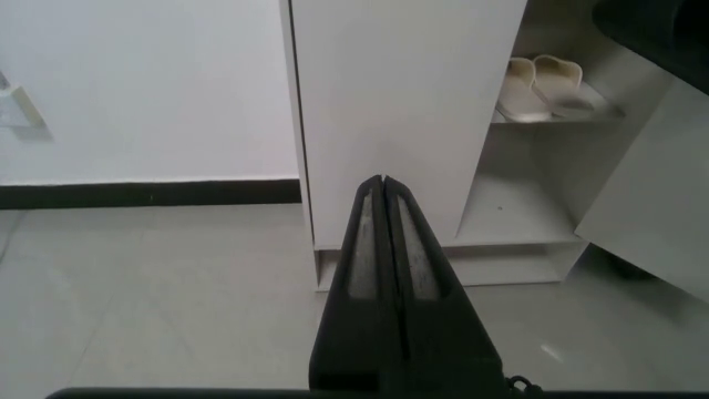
distance from the bottom shelf at (514, 216) to pixel (228, 75) is roughly 0.551 m
Of pixel (558, 63) and pixel (207, 79), the one farther from the camera is pixel (207, 79).
The depth at the bottom shelf at (514, 216) is 0.625 m.
